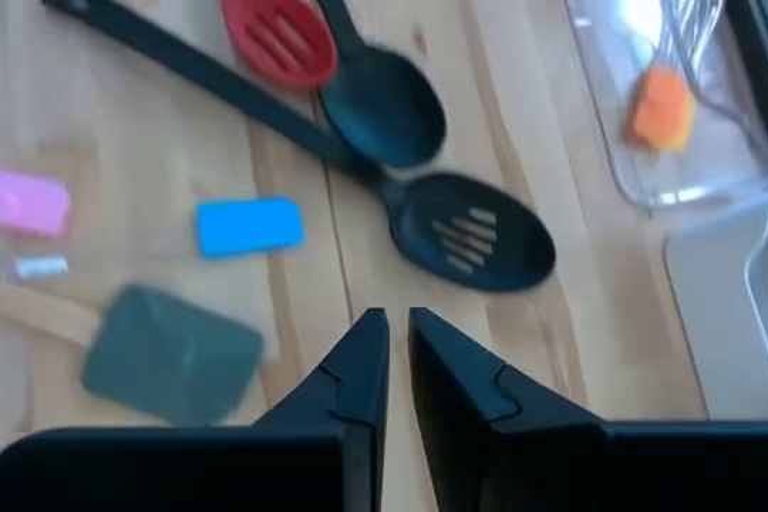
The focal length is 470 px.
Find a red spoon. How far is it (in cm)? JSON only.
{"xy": [280, 33], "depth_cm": 29.8}
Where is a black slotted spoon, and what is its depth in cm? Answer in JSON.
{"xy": [470, 233], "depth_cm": 29.4}
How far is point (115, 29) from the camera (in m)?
0.27
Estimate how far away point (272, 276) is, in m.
0.28
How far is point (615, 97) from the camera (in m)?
0.35
